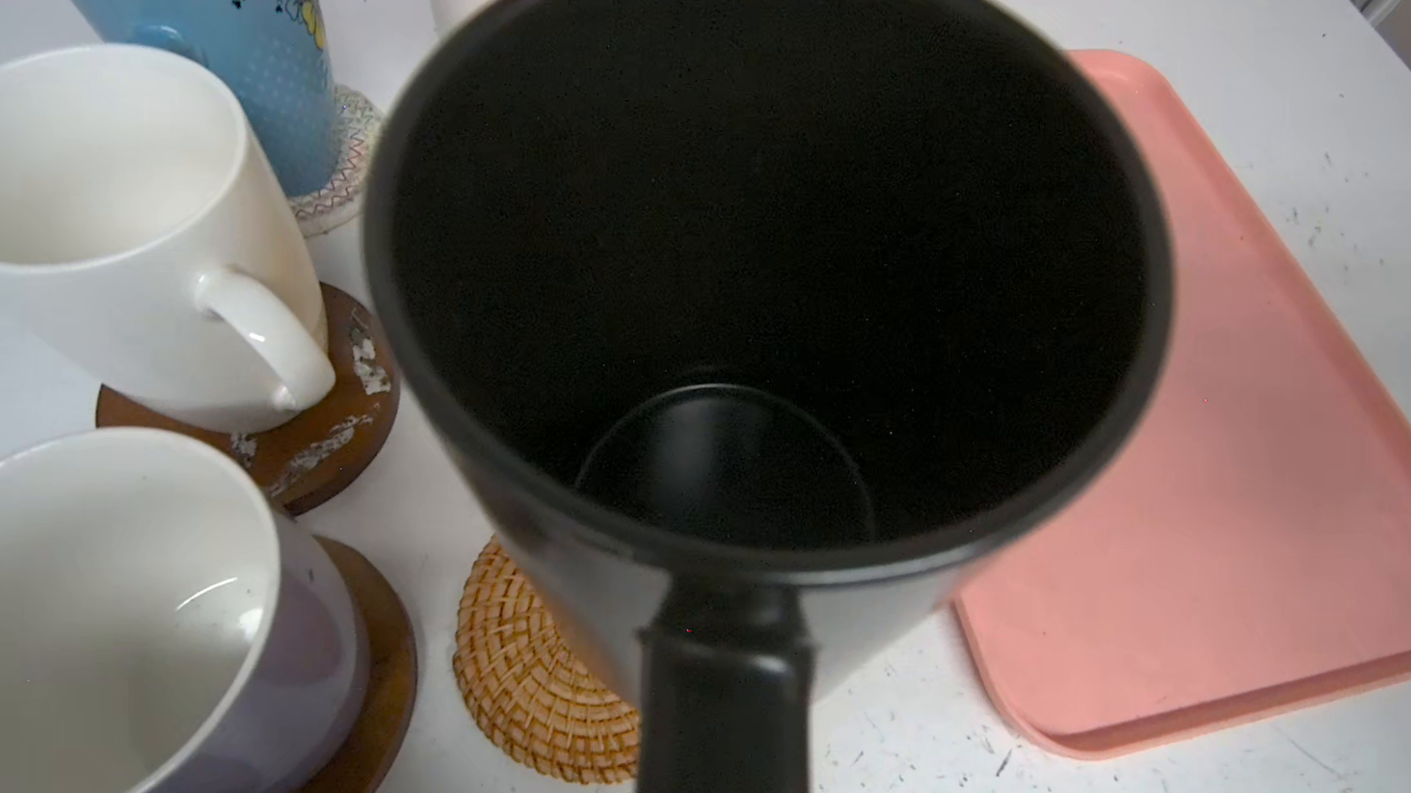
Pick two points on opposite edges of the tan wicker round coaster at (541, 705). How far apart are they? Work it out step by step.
Real size ~ 8.2 cm
Edges: (461, 601), (609, 782)
Size in pixels = sqrt((609 - 461)**2 + (782 - 601)**2) = 234 px
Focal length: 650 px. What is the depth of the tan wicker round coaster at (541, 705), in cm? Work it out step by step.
Distance from the camera = focal length * real size / size in pixels = 650 * 8.2 / 234 = 22.8 cm
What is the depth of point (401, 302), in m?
0.060
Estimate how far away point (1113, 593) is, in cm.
28.2
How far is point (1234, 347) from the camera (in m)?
0.350
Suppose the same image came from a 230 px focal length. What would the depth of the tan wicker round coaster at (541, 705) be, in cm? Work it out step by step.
Distance from the camera = focal length * real size / size in pixels = 230 * 8.2 / 234 = 8.1 cm
